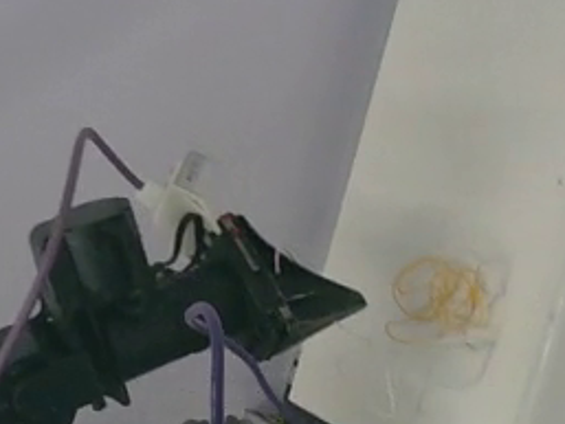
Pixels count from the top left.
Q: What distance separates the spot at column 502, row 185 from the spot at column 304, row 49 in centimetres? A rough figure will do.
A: 33
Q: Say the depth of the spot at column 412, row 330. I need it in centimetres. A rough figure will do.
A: 81
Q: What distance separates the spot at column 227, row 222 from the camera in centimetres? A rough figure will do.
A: 62
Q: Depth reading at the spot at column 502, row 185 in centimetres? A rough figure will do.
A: 76
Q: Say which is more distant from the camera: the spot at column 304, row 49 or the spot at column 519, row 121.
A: spot at column 304, row 49
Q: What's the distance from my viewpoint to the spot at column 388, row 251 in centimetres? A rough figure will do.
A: 87
